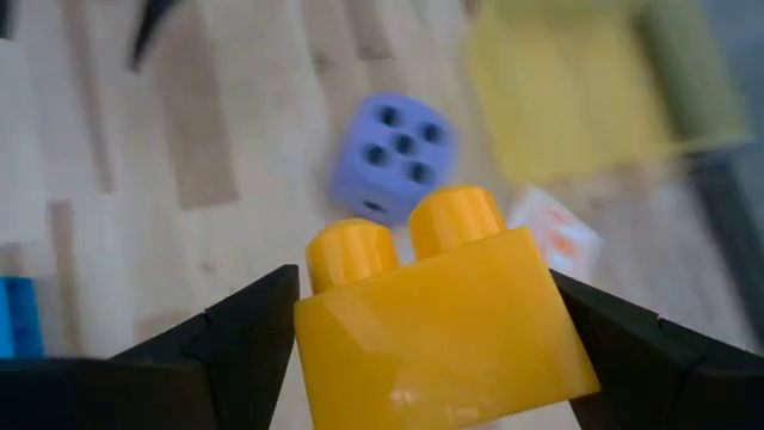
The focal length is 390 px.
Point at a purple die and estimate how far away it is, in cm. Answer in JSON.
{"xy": [399, 151], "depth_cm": 27.8}
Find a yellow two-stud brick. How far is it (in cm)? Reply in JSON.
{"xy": [438, 342], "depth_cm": 7.8}
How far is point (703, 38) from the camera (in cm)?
40.8
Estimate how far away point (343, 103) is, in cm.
36.0
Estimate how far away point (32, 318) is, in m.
0.264
